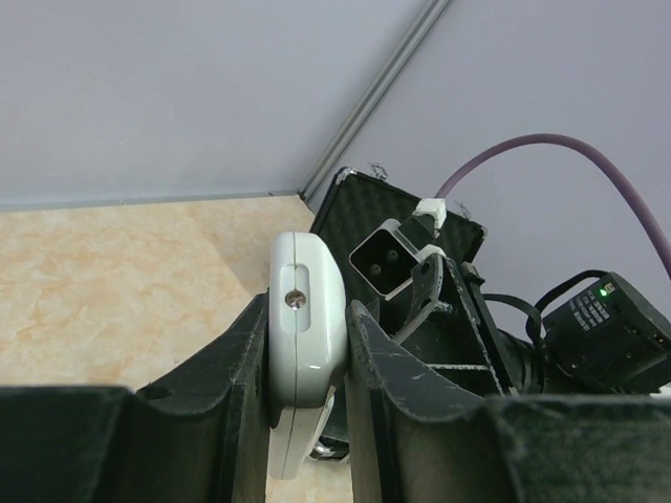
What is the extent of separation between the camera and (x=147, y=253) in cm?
61.1

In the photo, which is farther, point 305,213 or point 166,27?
point 305,213

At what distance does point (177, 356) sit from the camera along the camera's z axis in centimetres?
52.4

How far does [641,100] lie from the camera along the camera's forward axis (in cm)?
66.6

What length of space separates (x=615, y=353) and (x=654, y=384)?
0.040 m

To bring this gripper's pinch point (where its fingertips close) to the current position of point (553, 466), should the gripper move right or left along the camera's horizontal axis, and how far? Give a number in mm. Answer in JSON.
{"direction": "right", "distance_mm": 24}

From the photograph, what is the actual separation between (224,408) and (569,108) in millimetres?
796

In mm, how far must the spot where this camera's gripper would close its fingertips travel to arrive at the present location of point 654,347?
217

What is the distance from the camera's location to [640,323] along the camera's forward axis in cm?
25.9

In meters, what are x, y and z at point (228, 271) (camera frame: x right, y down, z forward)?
(-0.164, 0.031, 0.676)

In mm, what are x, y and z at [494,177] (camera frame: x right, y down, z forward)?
(273, -128, 800)

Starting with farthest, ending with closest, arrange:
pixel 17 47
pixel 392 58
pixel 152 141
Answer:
1. pixel 392 58
2. pixel 152 141
3. pixel 17 47

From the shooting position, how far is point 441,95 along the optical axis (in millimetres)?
837

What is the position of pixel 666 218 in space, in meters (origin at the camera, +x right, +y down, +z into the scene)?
(0.467, -0.047, 0.665)

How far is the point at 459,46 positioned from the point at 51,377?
0.792m

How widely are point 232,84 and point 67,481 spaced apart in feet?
2.257

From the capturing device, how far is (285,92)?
743 millimetres

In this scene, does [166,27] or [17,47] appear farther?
[166,27]

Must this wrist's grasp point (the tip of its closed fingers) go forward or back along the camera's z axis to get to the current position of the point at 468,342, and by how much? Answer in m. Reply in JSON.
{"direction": "forward", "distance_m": 0.095}

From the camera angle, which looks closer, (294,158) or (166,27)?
(166,27)

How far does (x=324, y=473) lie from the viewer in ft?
1.737

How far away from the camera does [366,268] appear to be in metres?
0.334

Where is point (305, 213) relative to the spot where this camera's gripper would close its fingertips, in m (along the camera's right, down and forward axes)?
(-0.055, -0.098, 0.788)

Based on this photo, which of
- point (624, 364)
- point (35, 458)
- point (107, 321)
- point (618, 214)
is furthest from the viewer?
point (618, 214)

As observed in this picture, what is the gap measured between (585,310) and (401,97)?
0.689m

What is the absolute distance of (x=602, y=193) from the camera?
70.8 cm

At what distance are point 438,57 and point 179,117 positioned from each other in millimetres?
484
